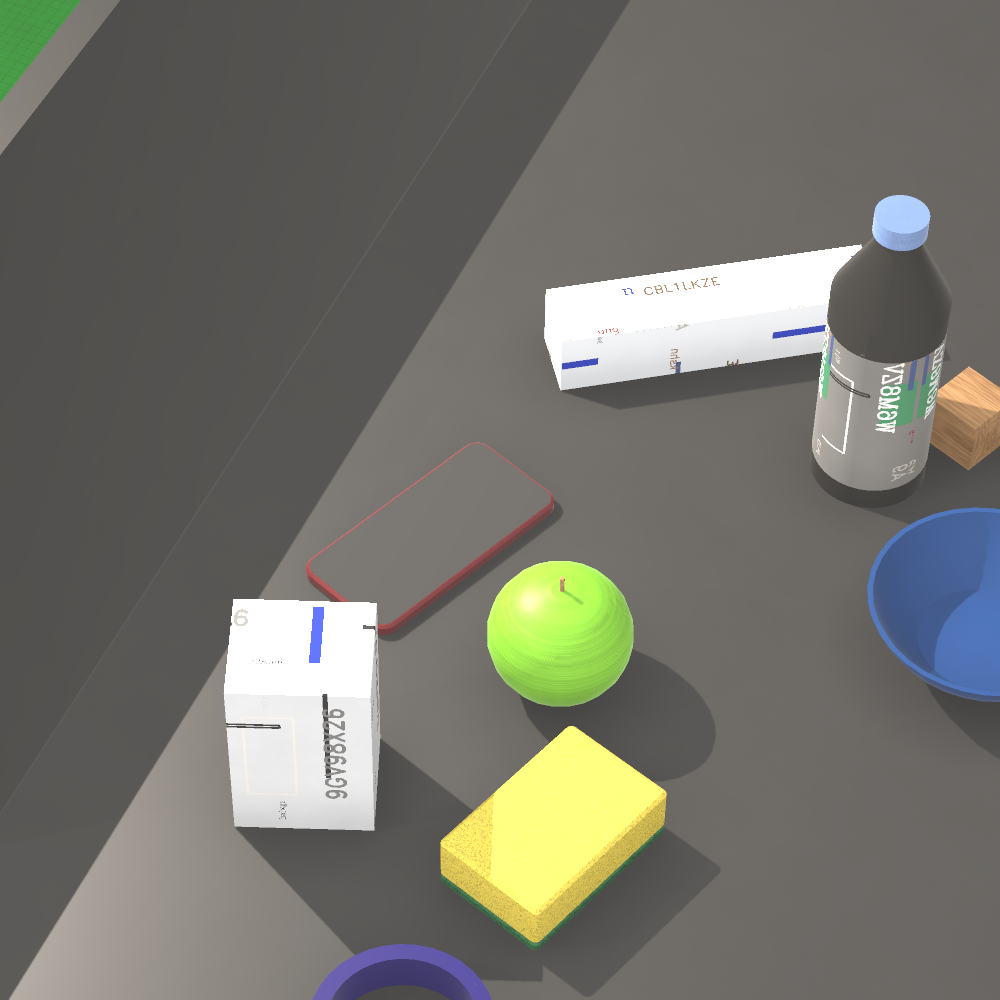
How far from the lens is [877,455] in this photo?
191.0cm

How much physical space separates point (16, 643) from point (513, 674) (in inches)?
14.64

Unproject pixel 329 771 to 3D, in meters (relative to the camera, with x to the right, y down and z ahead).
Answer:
(-0.088, 0.141, 1.750)

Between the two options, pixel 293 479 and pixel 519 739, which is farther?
pixel 293 479

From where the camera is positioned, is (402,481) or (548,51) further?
(548,51)

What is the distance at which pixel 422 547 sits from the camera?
6.263 feet

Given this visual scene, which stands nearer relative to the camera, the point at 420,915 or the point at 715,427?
the point at 420,915

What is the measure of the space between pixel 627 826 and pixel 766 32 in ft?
2.220

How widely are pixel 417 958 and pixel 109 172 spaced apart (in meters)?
0.516

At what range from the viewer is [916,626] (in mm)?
1879

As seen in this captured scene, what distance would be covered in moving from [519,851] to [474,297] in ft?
1.438

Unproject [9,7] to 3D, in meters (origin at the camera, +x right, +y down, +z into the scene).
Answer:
(-0.495, -0.497, 3.405)

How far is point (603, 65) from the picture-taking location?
7.198 ft

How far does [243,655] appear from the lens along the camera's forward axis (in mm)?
1718

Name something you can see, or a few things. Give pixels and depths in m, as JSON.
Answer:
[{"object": "phone", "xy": [431, 536], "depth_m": 1.914}, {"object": "bottle", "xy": [881, 362], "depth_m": 1.853}]

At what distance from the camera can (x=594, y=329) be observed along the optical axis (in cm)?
197.6

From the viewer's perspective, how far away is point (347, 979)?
1699 millimetres

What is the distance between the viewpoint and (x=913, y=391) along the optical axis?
1875mm
